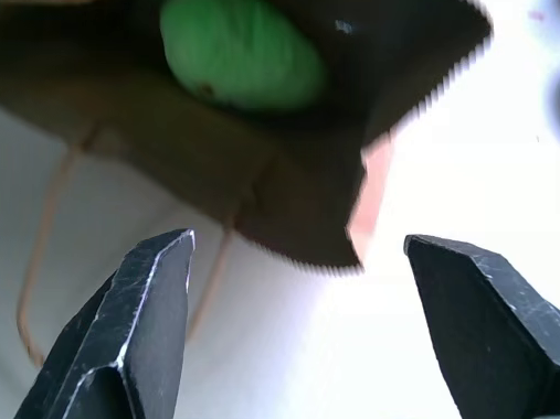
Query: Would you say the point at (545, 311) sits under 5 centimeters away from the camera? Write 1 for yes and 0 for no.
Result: 0
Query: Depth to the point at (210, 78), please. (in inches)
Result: 7
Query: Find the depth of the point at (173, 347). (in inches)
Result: 3
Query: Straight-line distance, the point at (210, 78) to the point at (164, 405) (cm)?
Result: 13
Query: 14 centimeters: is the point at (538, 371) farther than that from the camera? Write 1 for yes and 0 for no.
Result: 0
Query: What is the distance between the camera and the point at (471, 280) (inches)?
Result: 3
